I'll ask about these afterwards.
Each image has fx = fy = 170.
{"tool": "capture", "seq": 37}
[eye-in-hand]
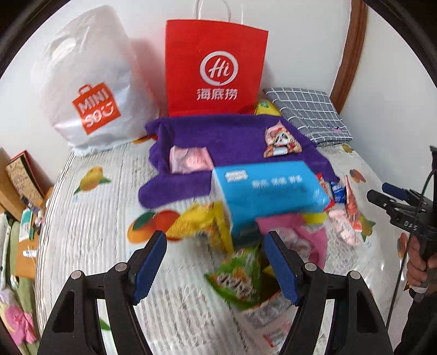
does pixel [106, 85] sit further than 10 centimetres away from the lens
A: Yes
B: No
A: Yes
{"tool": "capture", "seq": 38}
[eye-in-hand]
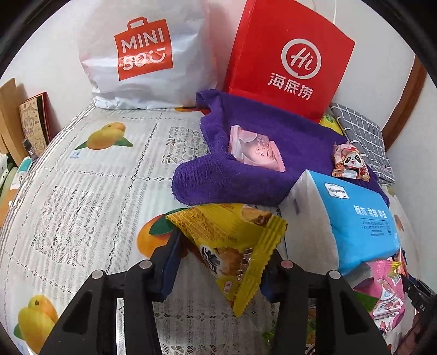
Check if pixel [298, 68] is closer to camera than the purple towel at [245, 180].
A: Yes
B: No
B: No
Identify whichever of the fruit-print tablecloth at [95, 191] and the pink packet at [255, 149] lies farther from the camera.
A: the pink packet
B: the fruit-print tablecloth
A: the pink packet
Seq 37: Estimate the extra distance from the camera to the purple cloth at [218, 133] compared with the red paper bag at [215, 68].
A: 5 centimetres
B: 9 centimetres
B: 9 centimetres
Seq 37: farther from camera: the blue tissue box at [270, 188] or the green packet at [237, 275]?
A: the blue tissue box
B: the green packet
A: the blue tissue box
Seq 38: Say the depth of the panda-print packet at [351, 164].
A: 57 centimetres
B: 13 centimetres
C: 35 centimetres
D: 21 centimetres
D: 21 centimetres
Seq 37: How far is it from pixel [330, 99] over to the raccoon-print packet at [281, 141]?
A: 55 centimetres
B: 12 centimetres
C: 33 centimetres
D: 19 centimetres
A: 55 centimetres
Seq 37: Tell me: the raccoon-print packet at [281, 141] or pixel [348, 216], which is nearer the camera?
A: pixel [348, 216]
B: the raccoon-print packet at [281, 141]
A: pixel [348, 216]
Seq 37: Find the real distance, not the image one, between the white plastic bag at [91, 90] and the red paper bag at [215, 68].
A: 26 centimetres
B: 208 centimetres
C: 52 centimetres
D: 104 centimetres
A: 26 centimetres
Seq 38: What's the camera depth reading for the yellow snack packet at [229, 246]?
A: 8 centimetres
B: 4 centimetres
A: 8 centimetres
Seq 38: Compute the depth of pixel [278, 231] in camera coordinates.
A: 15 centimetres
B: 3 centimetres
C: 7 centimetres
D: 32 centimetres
C: 7 centimetres
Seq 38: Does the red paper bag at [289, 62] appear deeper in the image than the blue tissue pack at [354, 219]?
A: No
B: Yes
B: Yes
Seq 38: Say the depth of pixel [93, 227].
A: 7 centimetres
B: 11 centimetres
B: 11 centimetres
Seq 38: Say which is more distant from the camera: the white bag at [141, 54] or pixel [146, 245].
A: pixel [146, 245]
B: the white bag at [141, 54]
B: the white bag at [141, 54]
